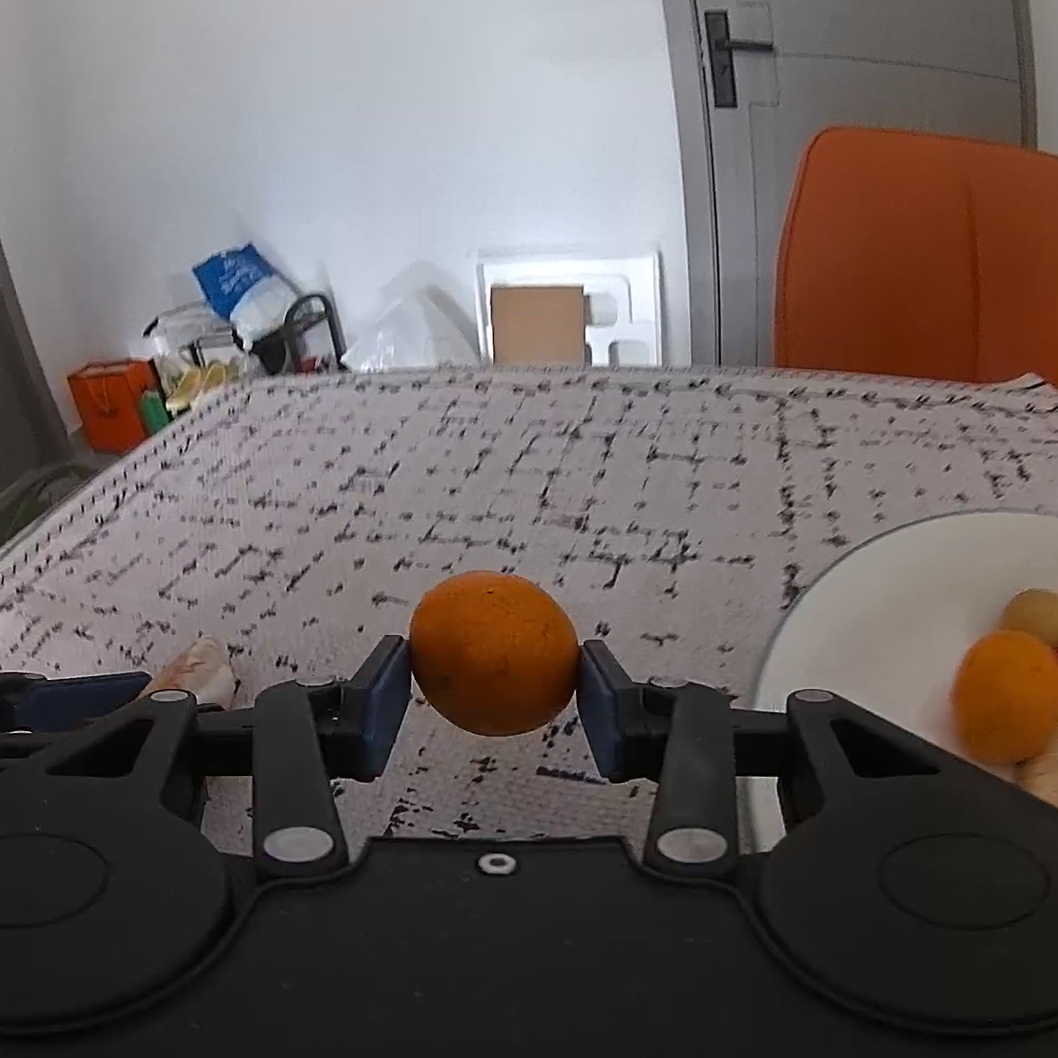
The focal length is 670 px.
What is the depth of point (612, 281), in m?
1.581
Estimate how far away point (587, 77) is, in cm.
135.0
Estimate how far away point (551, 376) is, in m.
0.438
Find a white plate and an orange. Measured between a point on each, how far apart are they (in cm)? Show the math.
White plate: at (884, 630), depth ≈ 18.2 cm
Orange: at (495, 646), depth ≈ 12.4 cm
Offset across the image ≈ 12.2 cm
Depth offset = 18.2 - 12.4 = 5.8 cm
Straight-line distance = √(offset across the image² + depth offset²) = √(12.2² + 5.8²) = 13.5 cm
